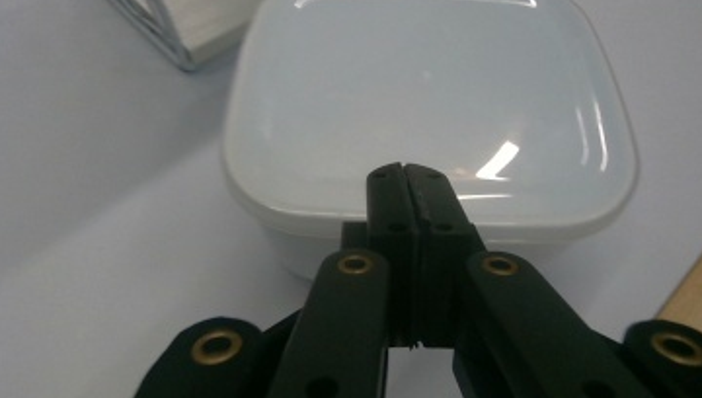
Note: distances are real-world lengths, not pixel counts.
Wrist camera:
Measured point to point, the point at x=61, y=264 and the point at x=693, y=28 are 36.0 cm apart.
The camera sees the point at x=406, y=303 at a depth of 8.5 cm.
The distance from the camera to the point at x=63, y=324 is 16.5 cm.
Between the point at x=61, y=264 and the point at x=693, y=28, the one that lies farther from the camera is the point at x=693, y=28.
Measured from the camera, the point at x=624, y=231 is 17.7 cm away.
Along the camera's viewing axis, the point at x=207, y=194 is 19.4 cm out.
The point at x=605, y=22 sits 25.2 cm from the camera.
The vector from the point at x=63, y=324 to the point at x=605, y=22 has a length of 32.0 cm.
